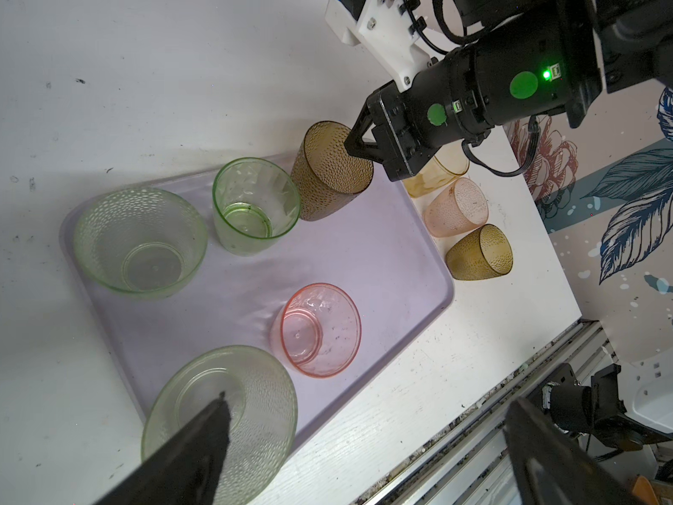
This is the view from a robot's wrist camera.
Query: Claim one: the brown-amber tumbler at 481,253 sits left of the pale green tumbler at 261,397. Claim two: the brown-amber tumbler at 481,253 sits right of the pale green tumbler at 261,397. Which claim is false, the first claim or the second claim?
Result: the first claim
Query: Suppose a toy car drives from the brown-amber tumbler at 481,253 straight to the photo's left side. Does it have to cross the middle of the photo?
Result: yes
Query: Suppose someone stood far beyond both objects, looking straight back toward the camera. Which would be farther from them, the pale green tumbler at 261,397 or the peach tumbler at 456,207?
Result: the pale green tumbler
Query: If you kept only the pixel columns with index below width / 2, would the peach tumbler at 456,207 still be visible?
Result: no
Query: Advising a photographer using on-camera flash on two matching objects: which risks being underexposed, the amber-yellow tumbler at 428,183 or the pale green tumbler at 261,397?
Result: the amber-yellow tumbler
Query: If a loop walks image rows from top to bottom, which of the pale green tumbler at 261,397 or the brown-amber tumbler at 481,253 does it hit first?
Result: the brown-amber tumbler
